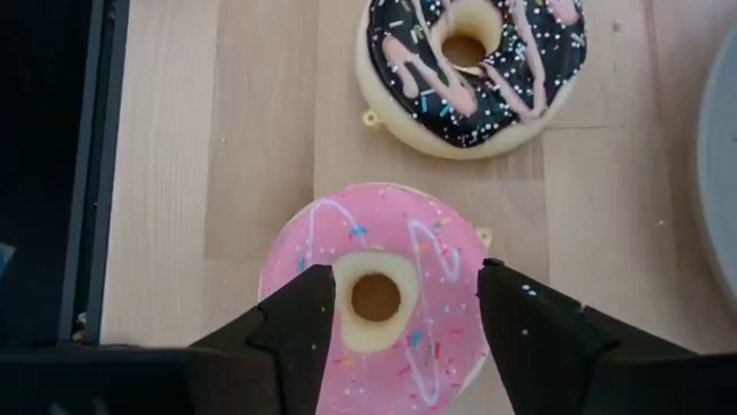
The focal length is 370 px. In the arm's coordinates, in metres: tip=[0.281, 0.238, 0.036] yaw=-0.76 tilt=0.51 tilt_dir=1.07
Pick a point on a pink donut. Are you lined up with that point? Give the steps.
Pink donut: at (392, 293)
Where the gripper would land: (407, 271)
Offset right in the picture ≈ -0.005 m
Offset up in the picture ≈ -0.008 m
Picture right, in the arm's axes = (cos(yaw), sin(yaw)) = (cos(-0.76), sin(-0.76)) = (0.725, -0.689)
Picture up, in the arm's axes = (-sin(yaw), cos(yaw)) = (0.689, 0.725)
Move = offset right · picture right + offset up · picture up = -0.005 · (0.725, -0.689) + (-0.008) · (0.689, 0.725) = (-0.009, -0.002) m
New position = tip + move = (0.281, 0.238) + (-0.009, -0.002) = (0.272, 0.236) m
Distance to move = √((-0.009)² + (-0.002)²) = 0.009 m
Lined up (within 0.02 m)? 0.009 < 0.02, so yes
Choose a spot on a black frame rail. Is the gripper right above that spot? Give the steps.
Black frame rail: at (93, 173)
Where the gripper would land: (407, 271)
Offset right in the picture ≈ -0.142 m
Offset up in the picture ≈ 0.042 m
Picture right, in the arm's axes = (cos(yaw), sin(yaw)) = (cos(-0.76), sin(-0.76)) = (0.725, -0.689)
Picture up, in the arm's axes = (-sin(yaw), cos(yaw)) = (0.689, 0.725)
Move = offset right · picture right + offset up · picture up = -0.142 · (0.725, -0.689) + 0.042 · (0.689, 0.725) = (-0.074, 0.128) m
New position = tip + move = (0.281, 0.238) + (-0.074, 0.128) = (0.207, 0.366) m
Distance to move = √((-0.074)² + 0.128²) = 0.148 m
Lined up (within 0.02 m)? 0.148 ≥ 0.02, so no
